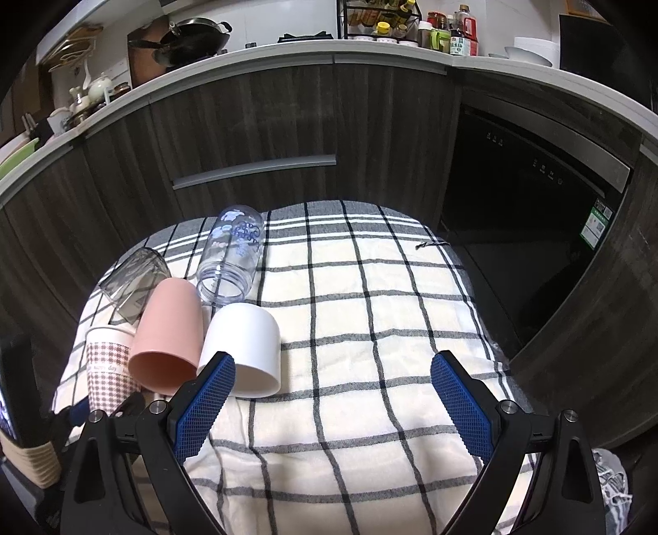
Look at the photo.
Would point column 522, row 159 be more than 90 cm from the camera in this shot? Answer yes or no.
no
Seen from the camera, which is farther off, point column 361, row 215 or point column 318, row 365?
point column 361, row 215
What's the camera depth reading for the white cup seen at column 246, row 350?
17.1 cm
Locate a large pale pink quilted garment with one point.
large pale pink quilted garment not found
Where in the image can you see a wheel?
no wheel visible
